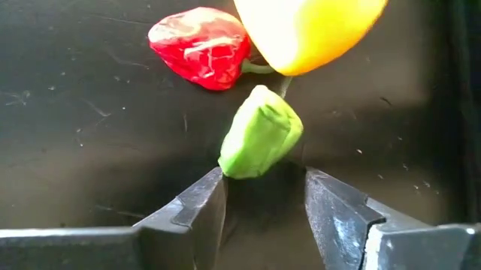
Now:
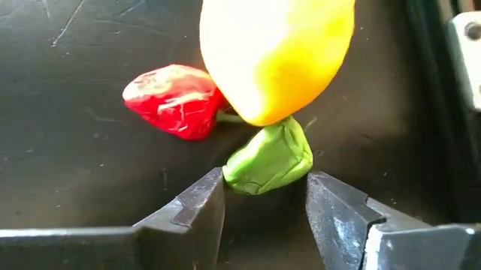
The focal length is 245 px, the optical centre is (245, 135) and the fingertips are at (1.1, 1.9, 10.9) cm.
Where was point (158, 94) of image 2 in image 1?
[185, 37]
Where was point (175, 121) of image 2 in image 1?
[202, 64]
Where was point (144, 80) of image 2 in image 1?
[170, 22]
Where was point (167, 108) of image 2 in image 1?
[195, 51]
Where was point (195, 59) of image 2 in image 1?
[224, 2]
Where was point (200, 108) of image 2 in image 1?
[228, 53]
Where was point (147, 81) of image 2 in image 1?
[173, 23]
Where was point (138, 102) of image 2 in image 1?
[164, 44]
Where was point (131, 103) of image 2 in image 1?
[157, 46]
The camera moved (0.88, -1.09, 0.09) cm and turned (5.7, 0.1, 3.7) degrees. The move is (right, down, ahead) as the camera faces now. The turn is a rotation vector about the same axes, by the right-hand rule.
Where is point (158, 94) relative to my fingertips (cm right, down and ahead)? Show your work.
Same point in image 1: (185, 37)
Lens distortion: small
With the camera's turn undone = (185, 37) rotated by (-5.7, -0.1, -3.7) degrees = (181, 68)
Shift in y = 68 − 94 = -26 px
Pixels from centre = 68 − 135 = -67 px
Depth = (focal length × move down − pixels from centre × move ahead) / shift = (245 × (-1.09) − (-67) × 0.09) / (-26) = (-267.05 − (-6.03)) / (-26) = -261.02 / (-26) = 10.0 cm
Right of the camera = (x − centre x) × depth / focal length = (158 − 245) × 10.0 / 245 = -3.6 cm
Down from the camera = (y − centre y) × depth / focal length = (94 − 135) × 10.0 / 245 = -1.7 cm
From the fingertips = (right, down, depth) − fingertips = (-3.6, -1.7, 10.0) − (1.1, 1.9, 10.9) = (-4.7, -3.6, -0.9) cm
Is that point where the fingertips would close? no
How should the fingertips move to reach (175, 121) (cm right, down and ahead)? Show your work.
Same point in image 1: (202, 64)
Lens distortion: small
With the camera's turn undone = (202, 64) rotated by (-5.7, -0.1, -3.7) degrees = (199, 93)
Shift in y = 93 − 121 = -28 px
Pixels from centre = 93 − 135 = -42 px
Depth = (focal length × move down − pixels from centre × move ahead) / shift = (245 × (-1.09) − (-42) × 0.09) / (-28) = (-267.05 − (-3.78)) / (-28) = -263.27 / (-28) = 9.4 cm
Right of the camera = (x − centre x) × depth / focal length = (175 − 245) × 9.4 / 245 = -2.7 cm
Down from the camera = (y − centre y) × depth / focal length = (121 − 135) × 9.4 / 245 = -0.5 cm
From the fingertips = (right, down, depth) − fingertips = (-2.7, -0.5, 9.4) − (1.1, 1.9, 10.9) = (-3.8, -2.4, -1.5) cm
Is that point where the fingertips would close? no
